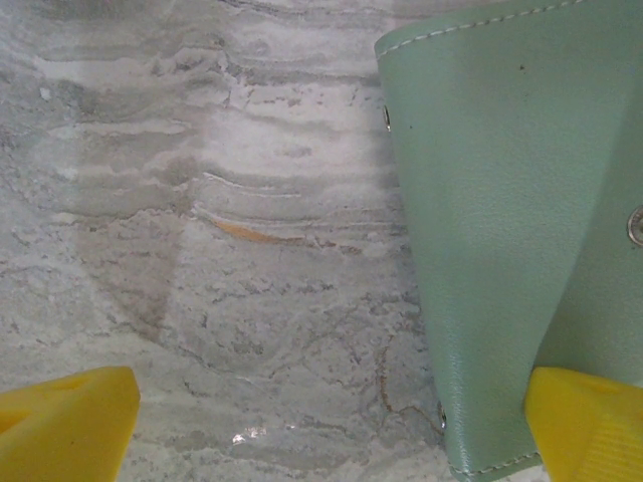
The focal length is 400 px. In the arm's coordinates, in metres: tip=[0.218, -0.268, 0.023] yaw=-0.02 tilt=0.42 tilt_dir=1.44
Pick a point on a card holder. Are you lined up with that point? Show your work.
Card holder: pixel (492, 201)
Spot straight below the gripper: (330, 375)
Error right in the picture ~ 0.033 m
Error up in the picture ~ 0.044 m
Picture right, in the arm's axes = (cos(yaw), sin(yaw)) = (cos(-0.02), sin(-0.02)) = (1.000, -0.020)
Picture up, in the arm's axes = (-sin(yaw), cos(yaw)) = (0.020, 1.000)
Move = error right * picture right + error up * picture up = 0.033 * (1.000, -0.020) + 0.044 * (0.020, 1.000) = (0.034, 0.043) m
Goal = tip + move = (0.218, -0.268) + (0.034, 0.043) = (0.252, -0.225) m
Distance to move = sqrt(0.034**2 + 0.043**2) = 0.055 m
Lined up (within 0.02 m)? 0.055 >= 0.02, so no
